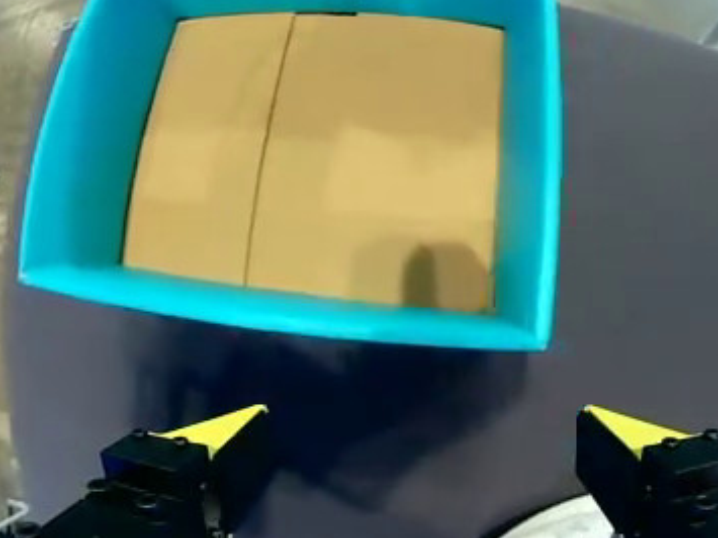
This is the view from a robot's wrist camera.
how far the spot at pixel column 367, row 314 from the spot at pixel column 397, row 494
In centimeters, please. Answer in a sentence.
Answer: The Euclidean distance from the spot at pixel column 367, row 314 to the spot at pixel column 397, row 494 measures 19.6 centimeters.
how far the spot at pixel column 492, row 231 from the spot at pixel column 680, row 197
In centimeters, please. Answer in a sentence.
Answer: The Euclidean distance from the spot at pixel column 492, row 231 to the spot at pixel column 680, row 197 measures 20.5 centimeters.
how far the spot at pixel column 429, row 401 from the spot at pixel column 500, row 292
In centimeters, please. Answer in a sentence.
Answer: The Euclidean distance from the spot at pixel column 429, row 401 to the spot at pixel column 500, row 292 measures 11.4 centimeters.
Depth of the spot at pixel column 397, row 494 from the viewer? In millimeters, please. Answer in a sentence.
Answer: The distance between the lens and the spot at pixel column 397, row 494 is 353 millimeters.
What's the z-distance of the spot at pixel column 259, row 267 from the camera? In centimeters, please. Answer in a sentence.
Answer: The z-distance from the camera to the spot at pixel column 259, row 267 is 37.1 centimeters.
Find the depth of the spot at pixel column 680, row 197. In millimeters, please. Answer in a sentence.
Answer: The spot at pixel column 680, row 197 has a depth from the camera of 330 millimeters.
